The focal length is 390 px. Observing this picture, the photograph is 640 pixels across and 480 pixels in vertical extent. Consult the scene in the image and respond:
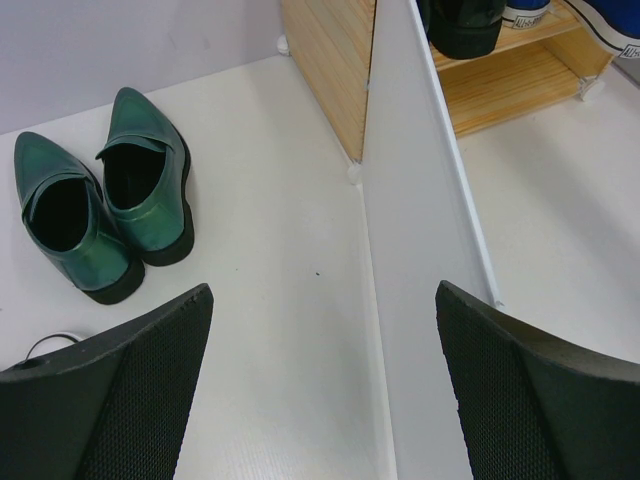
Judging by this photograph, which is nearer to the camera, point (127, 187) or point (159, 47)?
point (127, 187)

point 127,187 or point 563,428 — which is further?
point 127,187

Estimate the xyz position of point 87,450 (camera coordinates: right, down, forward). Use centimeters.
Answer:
(-4.5, 3.9, 7.3)

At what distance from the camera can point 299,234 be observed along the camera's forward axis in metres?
0.52

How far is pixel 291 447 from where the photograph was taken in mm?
405

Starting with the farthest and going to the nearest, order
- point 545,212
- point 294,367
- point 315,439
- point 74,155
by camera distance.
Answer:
point 74,155
point 545,212
point 294,367
point 315,439

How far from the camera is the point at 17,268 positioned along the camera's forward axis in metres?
0.51

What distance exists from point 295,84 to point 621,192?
20.40 inches

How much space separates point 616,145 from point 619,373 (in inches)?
26.45

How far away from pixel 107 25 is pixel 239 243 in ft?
1.19

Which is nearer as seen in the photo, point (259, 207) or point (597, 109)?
point (259, 207)

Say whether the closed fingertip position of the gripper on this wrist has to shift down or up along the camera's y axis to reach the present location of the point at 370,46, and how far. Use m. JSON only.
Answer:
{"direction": "up", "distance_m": 0.208}

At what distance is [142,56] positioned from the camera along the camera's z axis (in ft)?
1.96

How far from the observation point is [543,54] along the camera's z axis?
2.151 feet

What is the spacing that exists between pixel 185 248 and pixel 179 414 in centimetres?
41.0

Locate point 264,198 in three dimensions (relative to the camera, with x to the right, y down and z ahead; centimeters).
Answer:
(-8.6, -6.0, 55.0)

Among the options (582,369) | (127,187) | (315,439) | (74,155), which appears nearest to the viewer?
(582,369)

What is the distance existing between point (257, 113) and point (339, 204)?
216 mm

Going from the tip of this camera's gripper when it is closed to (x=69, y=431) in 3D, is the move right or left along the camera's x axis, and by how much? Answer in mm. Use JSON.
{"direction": "left", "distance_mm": 43}

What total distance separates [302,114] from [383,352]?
387 millimetres

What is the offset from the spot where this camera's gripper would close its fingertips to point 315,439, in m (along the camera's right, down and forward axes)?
(-0.009, 0.189, 0.259)

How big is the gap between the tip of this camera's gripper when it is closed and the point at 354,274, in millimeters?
349

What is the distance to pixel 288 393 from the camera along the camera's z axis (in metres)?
0.43

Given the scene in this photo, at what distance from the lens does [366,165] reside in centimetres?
49.1

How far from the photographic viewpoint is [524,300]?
1.556ft

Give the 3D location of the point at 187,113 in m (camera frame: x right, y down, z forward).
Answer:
(-0.223, -0.206, 0.627)

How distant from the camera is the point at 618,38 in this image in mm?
433
